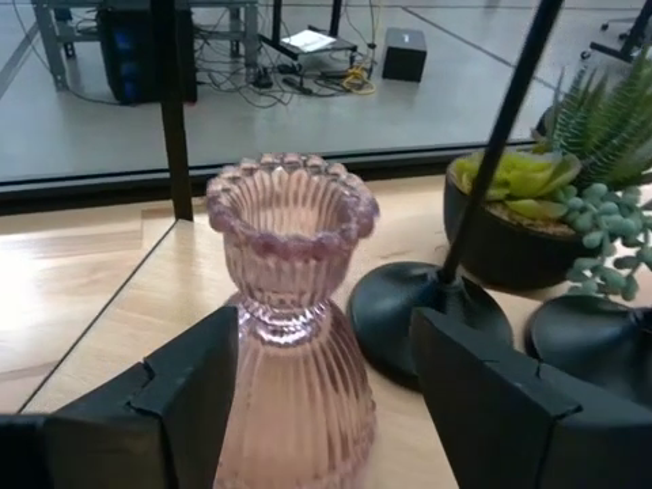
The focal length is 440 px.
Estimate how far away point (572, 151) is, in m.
0.244
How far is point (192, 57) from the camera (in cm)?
252.4
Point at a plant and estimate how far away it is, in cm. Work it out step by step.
Pixel: (613, 124)
Edge pixels: (621, 80), (646, 183)
Apparent size = sqrt((646 - 621)^2 + (183 - 80)^2) = 106 px
Actual size: about 5.9 cm
Depth = focal length * actual size / apparent size = 440 * 5.9 / 106 = 24.5 cm
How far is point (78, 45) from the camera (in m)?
3.130
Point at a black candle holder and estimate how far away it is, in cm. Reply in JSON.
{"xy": [613, 344], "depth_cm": 16.4}
